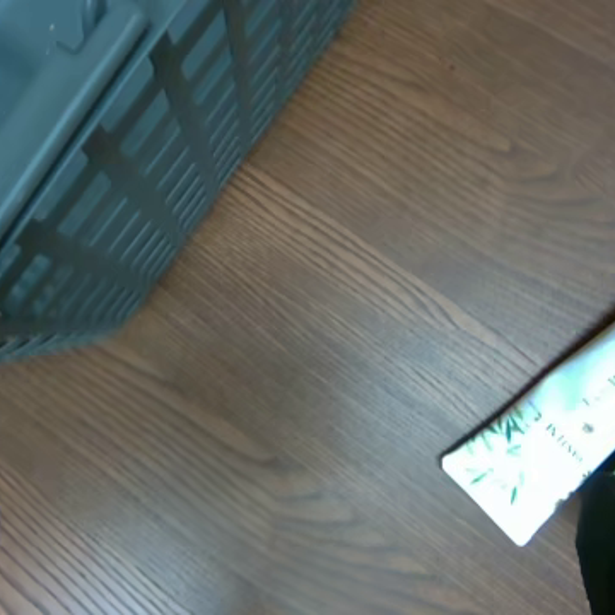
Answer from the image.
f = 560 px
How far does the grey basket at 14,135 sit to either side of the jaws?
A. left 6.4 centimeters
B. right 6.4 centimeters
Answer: A. left 6.4 centimeters
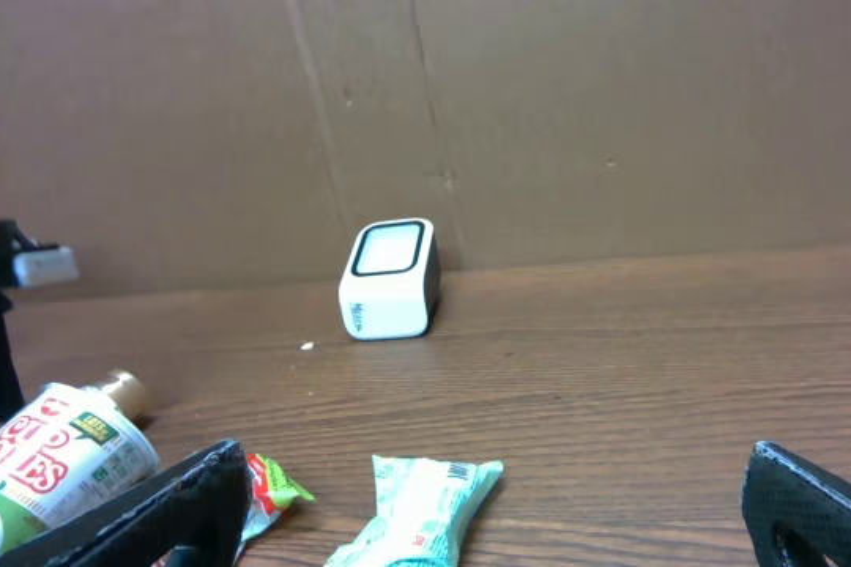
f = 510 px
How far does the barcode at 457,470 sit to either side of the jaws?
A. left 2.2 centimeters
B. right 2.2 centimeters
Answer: A. left 2.2 centimeters
